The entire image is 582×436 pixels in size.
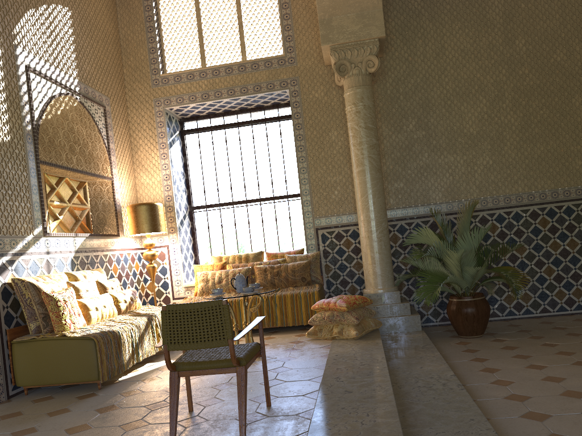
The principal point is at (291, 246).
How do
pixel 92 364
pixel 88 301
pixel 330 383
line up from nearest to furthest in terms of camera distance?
1. pixel 330 383
2. pixel 92 364
3. pixel 88 301

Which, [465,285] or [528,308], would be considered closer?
[465,285]

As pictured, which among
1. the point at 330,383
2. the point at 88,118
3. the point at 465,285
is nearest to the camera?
the point at 330,383

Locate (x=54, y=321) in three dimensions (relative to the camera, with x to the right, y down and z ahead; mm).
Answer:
(-3156, 1003, 6725)

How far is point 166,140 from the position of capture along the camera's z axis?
36.6 feet

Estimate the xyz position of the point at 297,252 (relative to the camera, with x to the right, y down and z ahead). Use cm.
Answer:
(14, 14, 1065)

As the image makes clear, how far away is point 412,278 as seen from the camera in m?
10.5

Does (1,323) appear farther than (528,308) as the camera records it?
No

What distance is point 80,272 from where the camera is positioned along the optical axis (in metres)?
8.38

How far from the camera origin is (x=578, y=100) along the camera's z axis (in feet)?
32.9

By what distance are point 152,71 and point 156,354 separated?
20.8 feet

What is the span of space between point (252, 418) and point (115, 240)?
632cm

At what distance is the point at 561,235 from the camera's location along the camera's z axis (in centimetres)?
1010

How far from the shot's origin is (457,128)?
407 inches

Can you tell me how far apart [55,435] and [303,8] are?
940 centimetres

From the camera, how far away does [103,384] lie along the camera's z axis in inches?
273

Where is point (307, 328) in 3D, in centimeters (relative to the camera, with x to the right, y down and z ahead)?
(31, 159, 973)

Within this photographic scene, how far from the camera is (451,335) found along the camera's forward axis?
9430mm

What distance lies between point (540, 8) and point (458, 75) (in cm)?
203

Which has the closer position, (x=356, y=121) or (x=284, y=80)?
(x=356, y=121)

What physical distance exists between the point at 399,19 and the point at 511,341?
679 centimetres

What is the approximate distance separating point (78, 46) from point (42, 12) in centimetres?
105

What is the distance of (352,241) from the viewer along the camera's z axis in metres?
10.7
